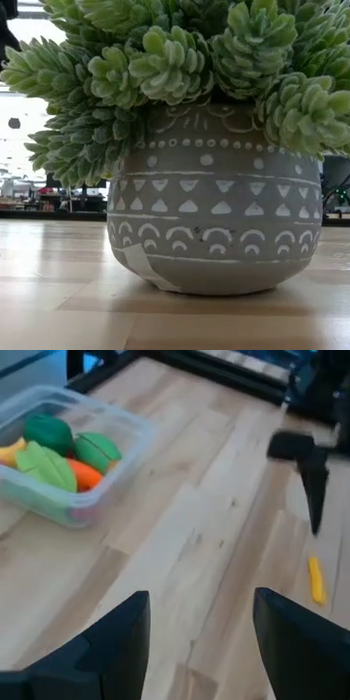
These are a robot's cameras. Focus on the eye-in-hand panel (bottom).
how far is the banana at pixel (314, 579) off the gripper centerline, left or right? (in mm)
155mm right.

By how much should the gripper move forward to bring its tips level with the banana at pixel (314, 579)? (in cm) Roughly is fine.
~26cm.

